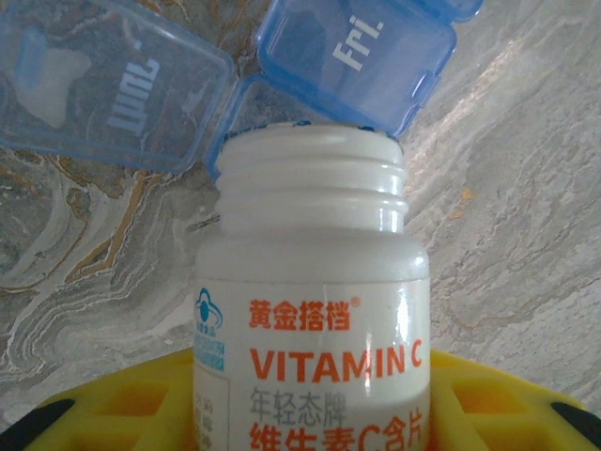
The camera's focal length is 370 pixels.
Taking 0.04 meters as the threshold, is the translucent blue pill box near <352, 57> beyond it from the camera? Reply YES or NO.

YES

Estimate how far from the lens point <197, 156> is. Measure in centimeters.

10.7 centimeters

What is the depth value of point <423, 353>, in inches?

2.6 inches

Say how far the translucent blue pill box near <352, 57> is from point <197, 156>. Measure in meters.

0.052 meters

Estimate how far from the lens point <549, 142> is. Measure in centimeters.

11.9 centimeters

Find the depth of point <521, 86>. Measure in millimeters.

110 millimeters

